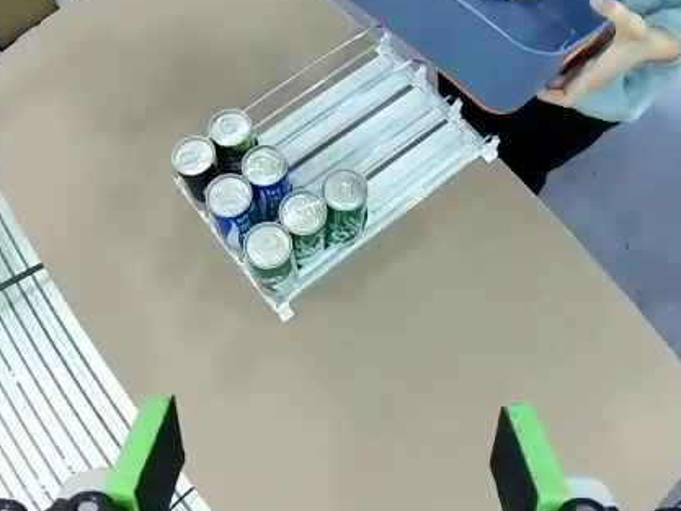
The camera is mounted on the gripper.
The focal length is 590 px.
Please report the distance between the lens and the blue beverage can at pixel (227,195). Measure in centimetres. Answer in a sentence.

Looking through the camera, the blue beverage can at pixel (227,195) is about 63.4 cm away.

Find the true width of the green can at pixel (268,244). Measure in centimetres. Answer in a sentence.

The green can at pixel (268,244) is roughly 4.8 cm across.

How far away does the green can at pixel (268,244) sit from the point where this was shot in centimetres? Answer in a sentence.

In camera coordinates, the green can at pixel (268,244) has a depth of 61.9 cm.

